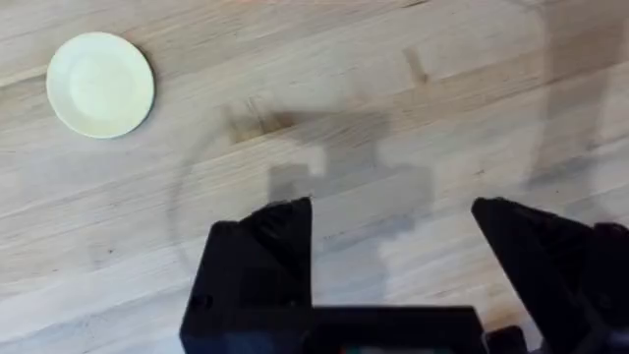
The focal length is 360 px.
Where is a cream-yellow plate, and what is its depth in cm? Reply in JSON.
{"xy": [100, 84], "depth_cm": 40.0}
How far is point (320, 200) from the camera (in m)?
0.423
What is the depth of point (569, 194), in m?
0.436
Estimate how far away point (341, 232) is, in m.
0.427
